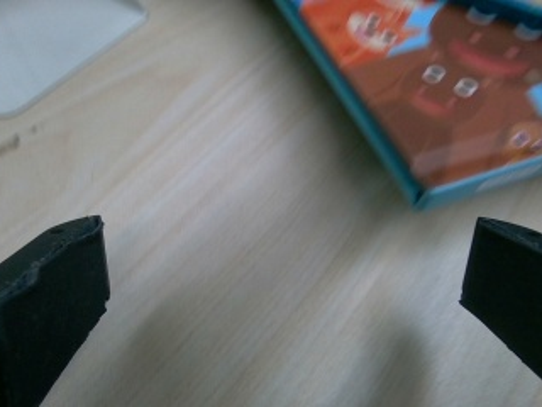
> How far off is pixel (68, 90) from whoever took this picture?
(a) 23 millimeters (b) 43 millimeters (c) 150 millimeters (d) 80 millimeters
c
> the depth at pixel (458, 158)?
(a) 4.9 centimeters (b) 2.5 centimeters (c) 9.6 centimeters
c
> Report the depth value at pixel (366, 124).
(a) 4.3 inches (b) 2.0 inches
a
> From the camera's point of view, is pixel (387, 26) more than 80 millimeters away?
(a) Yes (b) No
a
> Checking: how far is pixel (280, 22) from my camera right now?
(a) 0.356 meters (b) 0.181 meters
b
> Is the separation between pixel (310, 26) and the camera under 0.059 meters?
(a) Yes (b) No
b
